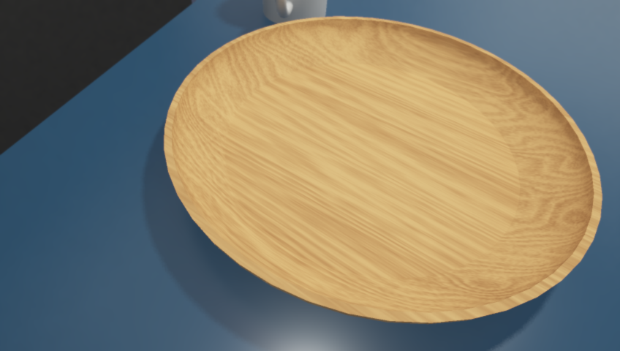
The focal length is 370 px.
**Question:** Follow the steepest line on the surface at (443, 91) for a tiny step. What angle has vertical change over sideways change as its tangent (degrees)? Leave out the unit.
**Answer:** 1

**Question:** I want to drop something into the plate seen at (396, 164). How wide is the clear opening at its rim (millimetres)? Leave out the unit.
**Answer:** 265

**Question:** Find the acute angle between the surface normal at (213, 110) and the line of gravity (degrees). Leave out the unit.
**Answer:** 34

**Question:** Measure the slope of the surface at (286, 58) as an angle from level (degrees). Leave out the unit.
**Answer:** 33

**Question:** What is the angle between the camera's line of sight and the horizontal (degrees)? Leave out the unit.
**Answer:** 49

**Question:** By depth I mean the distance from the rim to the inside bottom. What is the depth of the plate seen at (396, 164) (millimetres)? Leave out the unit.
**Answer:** 27

